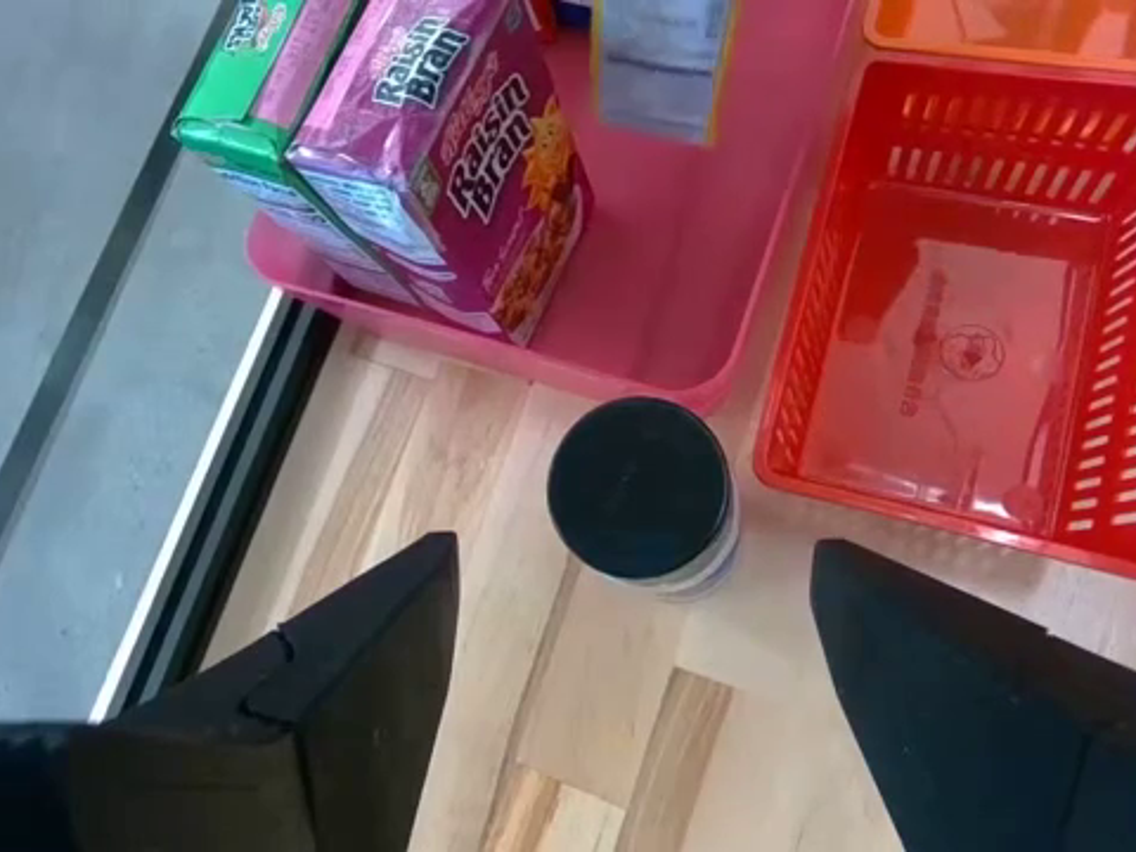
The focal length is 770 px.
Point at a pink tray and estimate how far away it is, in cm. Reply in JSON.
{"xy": [659, 292], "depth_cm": 31.3}
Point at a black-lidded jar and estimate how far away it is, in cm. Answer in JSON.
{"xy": [642, 498], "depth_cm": 18.2}
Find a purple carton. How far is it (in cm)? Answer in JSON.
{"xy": [431, 150], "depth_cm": 21.0}
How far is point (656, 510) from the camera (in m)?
0.18
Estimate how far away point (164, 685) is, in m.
0.30
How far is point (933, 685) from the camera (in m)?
0.08
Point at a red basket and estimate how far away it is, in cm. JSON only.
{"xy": [995, 358], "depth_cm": 27.5}
